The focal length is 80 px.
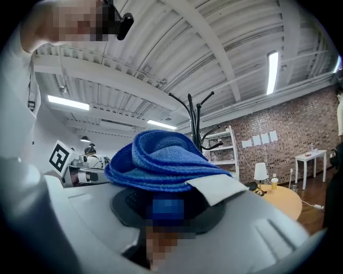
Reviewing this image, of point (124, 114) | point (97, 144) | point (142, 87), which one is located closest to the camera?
point (142, 87)

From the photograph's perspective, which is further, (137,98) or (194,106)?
(194,106)

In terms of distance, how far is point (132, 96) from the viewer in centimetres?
197.5

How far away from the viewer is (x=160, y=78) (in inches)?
60.14

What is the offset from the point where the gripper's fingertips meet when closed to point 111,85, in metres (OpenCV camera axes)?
(-1.100, -0.961, 1.065)

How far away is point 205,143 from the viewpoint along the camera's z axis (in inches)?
108.49

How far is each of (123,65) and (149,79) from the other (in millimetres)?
591

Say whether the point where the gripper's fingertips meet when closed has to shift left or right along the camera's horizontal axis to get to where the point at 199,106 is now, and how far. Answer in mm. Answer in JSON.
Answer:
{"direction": "right", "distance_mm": 119}

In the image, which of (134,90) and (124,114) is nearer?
(134,90)

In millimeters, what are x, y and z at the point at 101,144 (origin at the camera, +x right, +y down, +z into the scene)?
(-5076, 746, 4813)

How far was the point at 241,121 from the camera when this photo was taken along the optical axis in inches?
79.19

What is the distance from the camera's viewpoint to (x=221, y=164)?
226.0 cm

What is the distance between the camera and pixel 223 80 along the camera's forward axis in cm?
150.9

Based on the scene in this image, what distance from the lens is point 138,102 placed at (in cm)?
225.6

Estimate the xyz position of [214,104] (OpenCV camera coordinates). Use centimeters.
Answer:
(146.5, -103.3, 245.8)

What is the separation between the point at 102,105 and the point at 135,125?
4.546ft

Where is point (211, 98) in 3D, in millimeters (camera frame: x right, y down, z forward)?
(1238, -1094, 2203)

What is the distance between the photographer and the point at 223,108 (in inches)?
81.81

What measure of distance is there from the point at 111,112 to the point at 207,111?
3626 mm

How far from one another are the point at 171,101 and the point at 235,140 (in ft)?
7.339

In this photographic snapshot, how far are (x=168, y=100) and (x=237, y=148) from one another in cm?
242.6

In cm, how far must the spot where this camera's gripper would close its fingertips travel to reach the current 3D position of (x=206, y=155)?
300.6

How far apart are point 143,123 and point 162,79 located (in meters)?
2.218

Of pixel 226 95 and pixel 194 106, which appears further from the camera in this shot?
pixel 194 106

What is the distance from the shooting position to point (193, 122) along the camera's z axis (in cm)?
45.9

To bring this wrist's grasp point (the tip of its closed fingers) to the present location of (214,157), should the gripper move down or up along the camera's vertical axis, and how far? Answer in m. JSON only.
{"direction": "down", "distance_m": 0.595}

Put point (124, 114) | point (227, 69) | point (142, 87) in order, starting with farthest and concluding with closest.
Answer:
point (124, 114), point (142, 87), point (227, 69)
